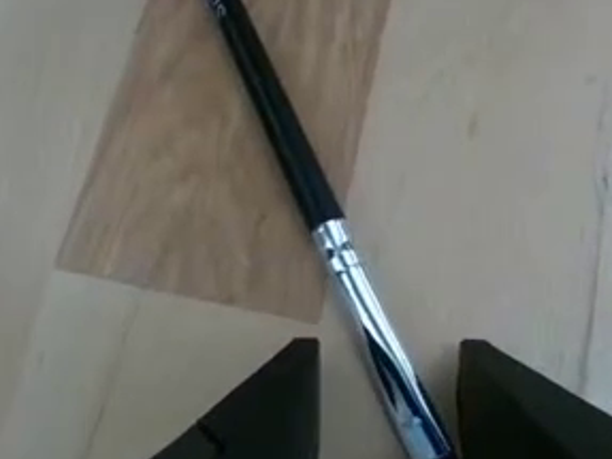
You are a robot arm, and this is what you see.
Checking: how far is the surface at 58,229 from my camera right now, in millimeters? 115 millimeters
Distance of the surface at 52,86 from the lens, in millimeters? 123 millimeters
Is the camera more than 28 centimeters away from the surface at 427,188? no
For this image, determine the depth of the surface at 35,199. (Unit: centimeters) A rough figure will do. 12 centimeters
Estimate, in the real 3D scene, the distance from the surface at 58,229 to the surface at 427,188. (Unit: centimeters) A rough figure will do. 6 centimeters
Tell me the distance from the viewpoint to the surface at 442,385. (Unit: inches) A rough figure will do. 4 inches
